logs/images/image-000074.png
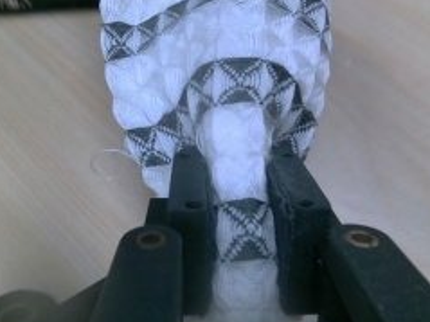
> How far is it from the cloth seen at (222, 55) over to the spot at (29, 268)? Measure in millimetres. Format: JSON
{"answer_mm": 110}
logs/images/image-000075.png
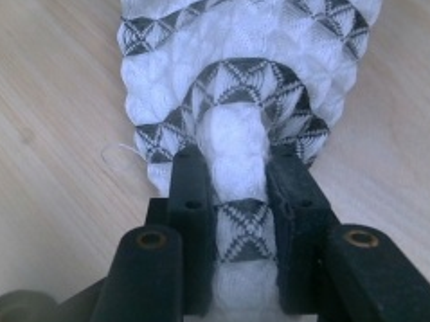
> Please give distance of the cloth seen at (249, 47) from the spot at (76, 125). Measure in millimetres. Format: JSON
{"answer_mm": 79}
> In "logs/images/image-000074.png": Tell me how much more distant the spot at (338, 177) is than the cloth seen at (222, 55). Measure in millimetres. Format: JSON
{"answer_mm": 60}
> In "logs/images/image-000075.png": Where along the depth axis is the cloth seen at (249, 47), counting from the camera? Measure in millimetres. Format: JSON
{"answer_mm": 90}
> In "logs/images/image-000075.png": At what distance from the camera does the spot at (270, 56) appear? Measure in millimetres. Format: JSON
{"answer_mm": 90}
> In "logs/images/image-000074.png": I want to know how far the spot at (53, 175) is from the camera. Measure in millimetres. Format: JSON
{"answer_mm": 157}
